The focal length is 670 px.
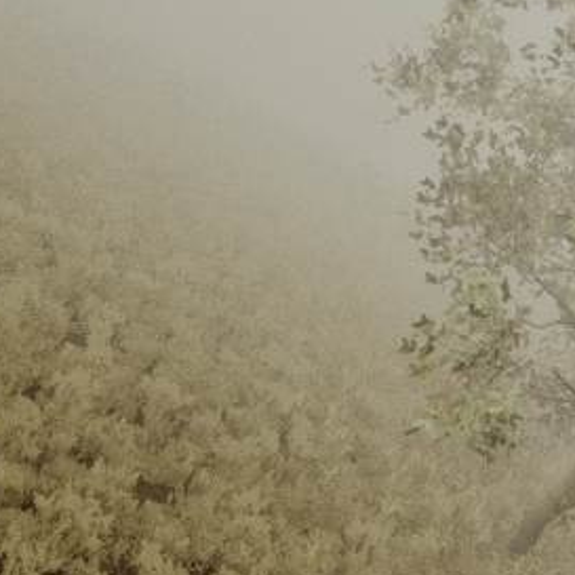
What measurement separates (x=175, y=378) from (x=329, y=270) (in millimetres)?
9830

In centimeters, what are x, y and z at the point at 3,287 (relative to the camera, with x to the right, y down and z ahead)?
(-330, 0, 851)

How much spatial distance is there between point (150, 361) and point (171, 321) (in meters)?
1.25

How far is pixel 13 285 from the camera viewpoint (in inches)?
339

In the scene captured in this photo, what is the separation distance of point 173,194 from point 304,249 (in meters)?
3.73

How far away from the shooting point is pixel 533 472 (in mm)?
11573

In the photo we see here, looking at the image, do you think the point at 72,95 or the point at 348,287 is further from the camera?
the point at 72,95

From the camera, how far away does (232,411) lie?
29.2 feet

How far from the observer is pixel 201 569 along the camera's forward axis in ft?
20.1

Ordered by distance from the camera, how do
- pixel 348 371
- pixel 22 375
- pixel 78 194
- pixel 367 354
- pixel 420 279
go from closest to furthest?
pixel 22 375 → pixel 348 371 → pixel 367 354 → pixel 78 194 → pixel 420 279

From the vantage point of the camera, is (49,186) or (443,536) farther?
(49,186)

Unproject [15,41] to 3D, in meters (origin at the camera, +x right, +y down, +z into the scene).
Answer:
(-10.08, -9.35, 27.11)

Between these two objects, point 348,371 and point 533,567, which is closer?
point 533,567

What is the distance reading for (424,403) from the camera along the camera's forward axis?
12.1 m

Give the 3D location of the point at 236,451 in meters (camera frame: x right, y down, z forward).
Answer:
(-0.52, 1.82, 7.63)

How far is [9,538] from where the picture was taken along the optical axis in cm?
572

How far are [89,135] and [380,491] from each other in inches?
551

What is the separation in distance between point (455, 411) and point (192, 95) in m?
27.1

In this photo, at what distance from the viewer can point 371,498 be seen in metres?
8.38

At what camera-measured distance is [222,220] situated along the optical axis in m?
16.2

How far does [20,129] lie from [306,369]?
30.2 feet

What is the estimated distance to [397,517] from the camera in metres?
8.18

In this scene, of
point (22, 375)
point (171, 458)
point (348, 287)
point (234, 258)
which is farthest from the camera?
point (348, 287)
